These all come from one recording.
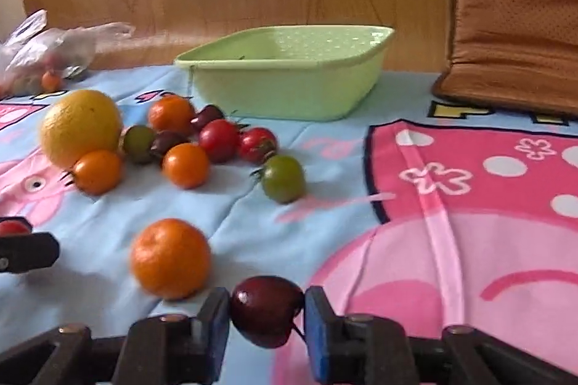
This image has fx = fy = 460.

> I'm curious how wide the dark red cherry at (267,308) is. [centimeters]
2.1cm
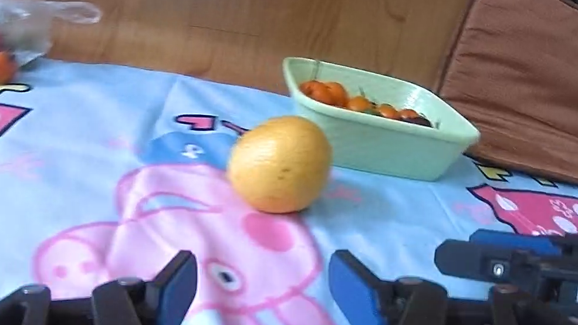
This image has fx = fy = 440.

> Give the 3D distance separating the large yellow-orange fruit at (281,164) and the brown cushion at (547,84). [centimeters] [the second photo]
51.3cm
